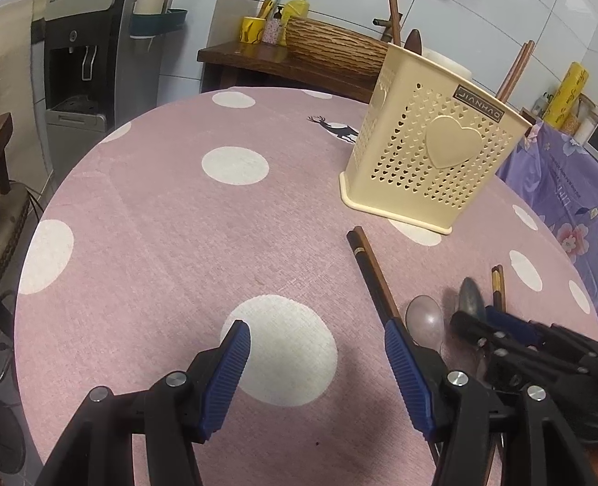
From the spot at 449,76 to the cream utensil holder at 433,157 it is three inches.
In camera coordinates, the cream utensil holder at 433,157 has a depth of nine inches.
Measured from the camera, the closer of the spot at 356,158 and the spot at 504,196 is the spot at 356,158.
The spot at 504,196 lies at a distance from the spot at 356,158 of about fifteen inches.
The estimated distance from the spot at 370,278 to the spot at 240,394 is five inches.
